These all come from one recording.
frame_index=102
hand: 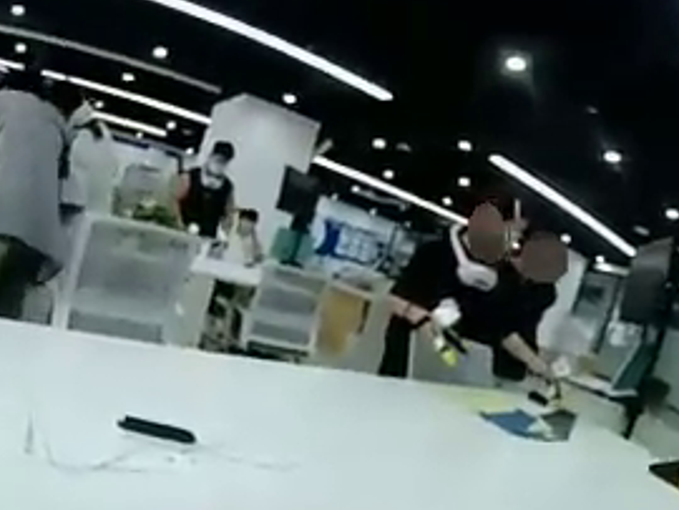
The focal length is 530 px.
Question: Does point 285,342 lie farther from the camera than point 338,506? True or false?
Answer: true

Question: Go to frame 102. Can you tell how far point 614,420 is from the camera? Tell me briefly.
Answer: I'd estimate 1.91 metres.

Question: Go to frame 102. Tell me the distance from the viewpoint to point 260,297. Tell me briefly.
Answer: 3.21 metres or so.

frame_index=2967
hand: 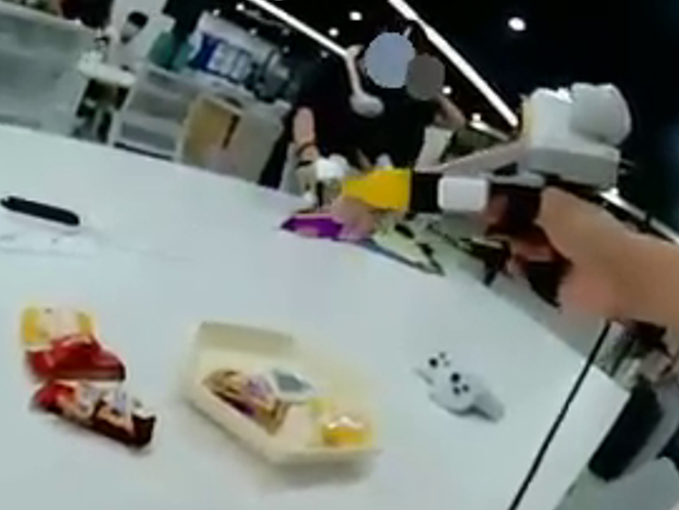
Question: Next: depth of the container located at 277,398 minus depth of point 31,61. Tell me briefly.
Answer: Approximately -1.08 metres.

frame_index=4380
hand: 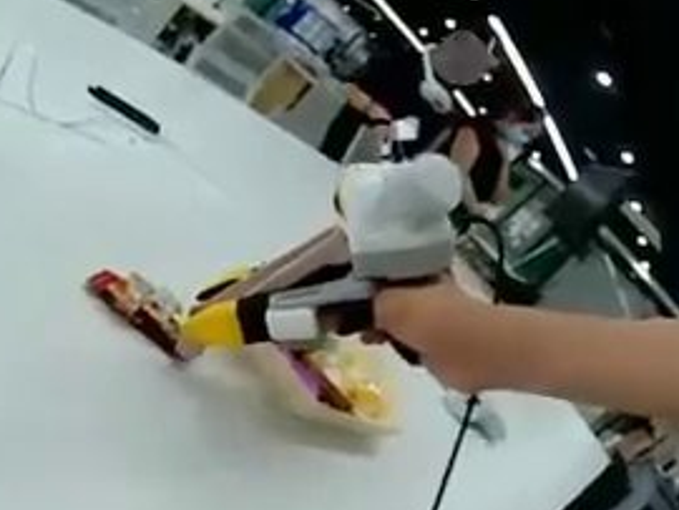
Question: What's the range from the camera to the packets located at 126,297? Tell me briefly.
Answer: It's 0.36 metres away.

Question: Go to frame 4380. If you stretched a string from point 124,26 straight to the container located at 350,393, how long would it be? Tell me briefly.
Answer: ~1.81 metres

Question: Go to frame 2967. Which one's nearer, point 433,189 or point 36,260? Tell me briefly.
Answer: It's point 433,189.

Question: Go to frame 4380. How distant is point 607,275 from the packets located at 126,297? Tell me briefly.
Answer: Around 5.65 metres.

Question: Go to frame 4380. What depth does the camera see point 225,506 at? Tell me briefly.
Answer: Approximately 0.30 metres.

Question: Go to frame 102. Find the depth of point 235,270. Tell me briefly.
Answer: About 3.36 metres.

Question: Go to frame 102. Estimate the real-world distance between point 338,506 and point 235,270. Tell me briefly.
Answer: roughly 2.79 metres

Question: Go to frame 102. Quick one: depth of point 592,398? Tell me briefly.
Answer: About 2.01 metres from the camera.

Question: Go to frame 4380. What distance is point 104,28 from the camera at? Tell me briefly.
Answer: Point 104,28 sits about 0.96 metres away.

